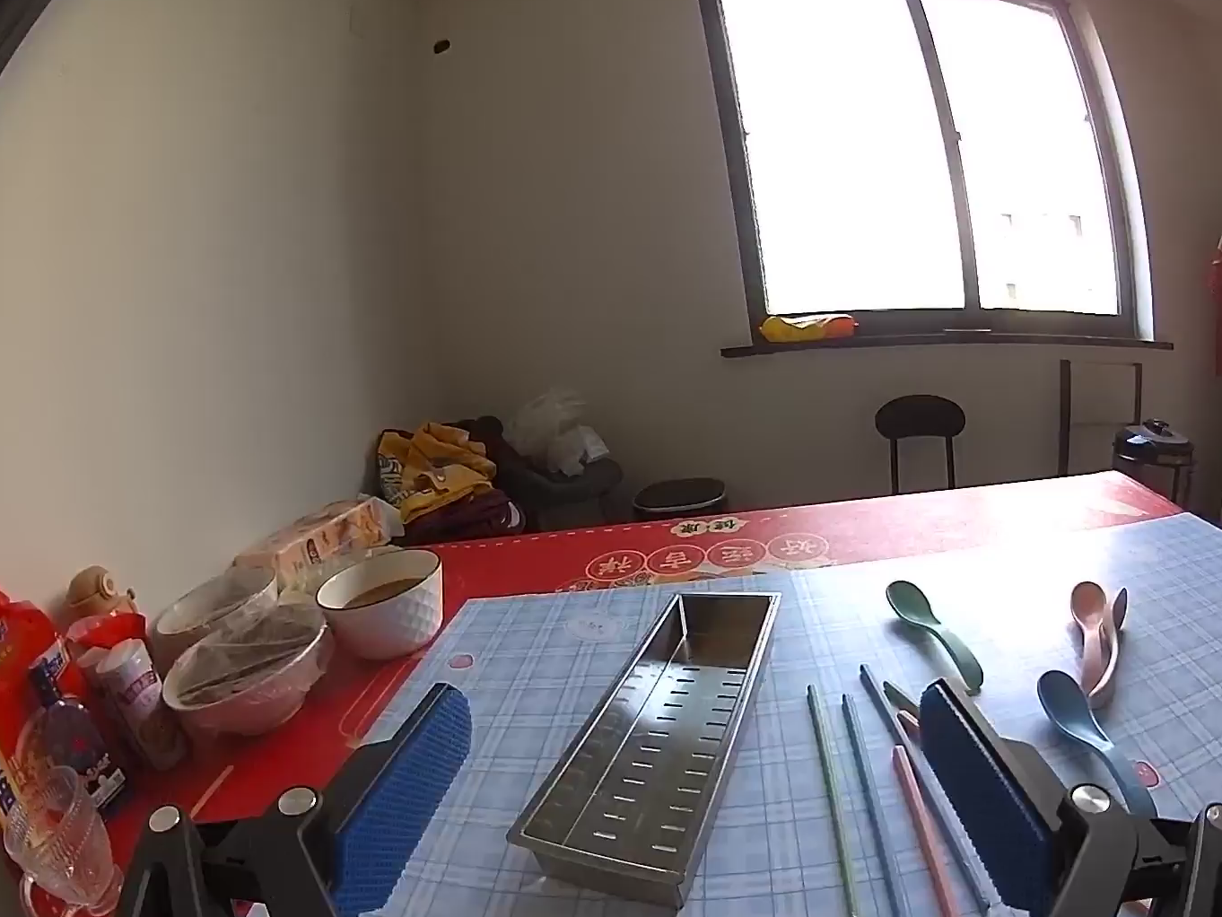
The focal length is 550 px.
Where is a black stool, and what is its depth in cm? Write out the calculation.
Pixel: (671, 498)
Edges: (632, 502), (725, 494)
Size in pixels = sqrt((725 - 632)^2 + (502 - 494)^2) = 93 px
Actual size: about 23.1 cm
Depth = focal length * actual size / size in pixels = 550 * 23.1 / 93 = 136.6 cm
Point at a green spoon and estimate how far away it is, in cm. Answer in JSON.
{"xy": [910, 603], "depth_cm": 46.3}
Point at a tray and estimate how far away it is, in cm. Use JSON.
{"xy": [621, 817], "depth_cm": 29.7}
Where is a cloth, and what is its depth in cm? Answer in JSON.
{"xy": [436, 466], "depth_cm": 105.8}
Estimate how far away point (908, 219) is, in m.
1.37
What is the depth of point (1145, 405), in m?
1.34
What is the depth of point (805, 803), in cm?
29.1
